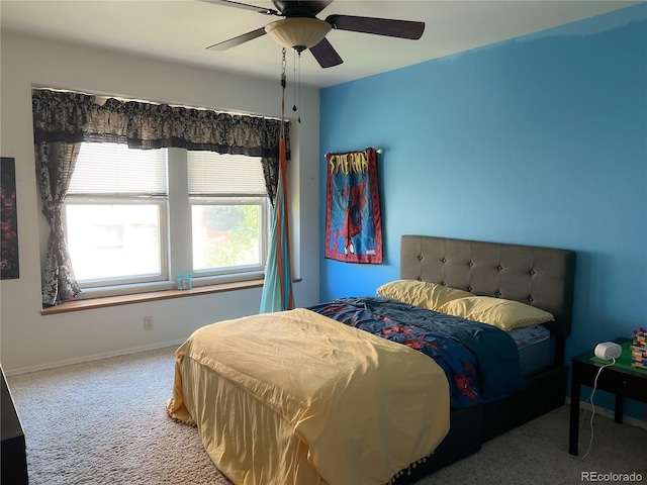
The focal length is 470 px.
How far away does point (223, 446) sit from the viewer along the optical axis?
236 cm

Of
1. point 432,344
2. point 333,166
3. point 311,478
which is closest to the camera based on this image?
point 311,478

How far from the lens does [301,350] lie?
7.95ft

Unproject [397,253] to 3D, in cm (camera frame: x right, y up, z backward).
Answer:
(66, -9, -423)

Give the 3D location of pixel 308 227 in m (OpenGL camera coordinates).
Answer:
(-0.15, 0.15, -4.99)

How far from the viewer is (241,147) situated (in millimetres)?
4680

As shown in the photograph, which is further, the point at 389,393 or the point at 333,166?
the point at 333,166

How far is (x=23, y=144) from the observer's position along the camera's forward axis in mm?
3418

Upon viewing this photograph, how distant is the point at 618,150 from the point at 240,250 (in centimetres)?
339

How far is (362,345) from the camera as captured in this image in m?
2.45

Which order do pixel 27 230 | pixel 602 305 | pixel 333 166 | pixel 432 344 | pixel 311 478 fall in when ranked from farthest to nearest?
pixel 333 166
pixel 27 230
pixel 602 305
pixel 432 344
pixel 311 478

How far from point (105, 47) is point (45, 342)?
7.49 ft

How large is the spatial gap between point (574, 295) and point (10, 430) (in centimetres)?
303

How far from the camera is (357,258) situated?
457 centimetres

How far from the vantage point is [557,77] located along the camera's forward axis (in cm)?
306

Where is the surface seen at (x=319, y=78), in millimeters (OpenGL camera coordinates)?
(-33, 1533, -4430)

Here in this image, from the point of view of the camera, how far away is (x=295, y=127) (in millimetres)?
4879

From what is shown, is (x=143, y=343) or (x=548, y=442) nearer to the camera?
(x=548, y=442)

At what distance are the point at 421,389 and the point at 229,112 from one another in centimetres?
330

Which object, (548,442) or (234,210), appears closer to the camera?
(548,442)

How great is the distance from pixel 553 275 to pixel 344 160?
224 cm

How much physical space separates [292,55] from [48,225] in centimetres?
236

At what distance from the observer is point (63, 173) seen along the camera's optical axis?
3.74 metres
